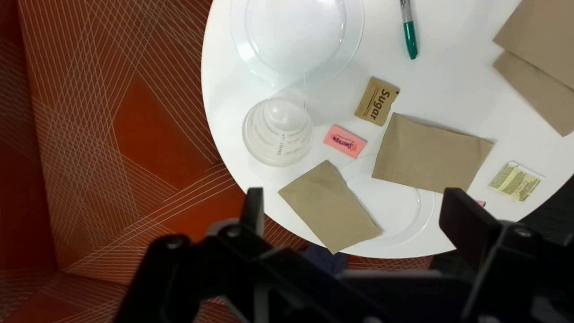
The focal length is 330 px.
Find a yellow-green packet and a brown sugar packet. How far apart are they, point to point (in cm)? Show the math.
Yellow-green packet: pixel (515, 181), depth ≈ 52.4 cm
Brown sugar packet: pixel (377, 101), depth ≈ 49.4 cm
Gap in the image plane ≈ 25.9 cm
Depth gap = 52.4 - 49.4 = 3.0 cm
Distance = sqrt(gap in the image plane^2 + depth gap^2) = sqrt(25.9^2 + 3.0^2) = 26.1 cm
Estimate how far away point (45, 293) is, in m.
1.042
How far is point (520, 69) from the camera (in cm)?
45.9
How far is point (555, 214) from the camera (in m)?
1.310
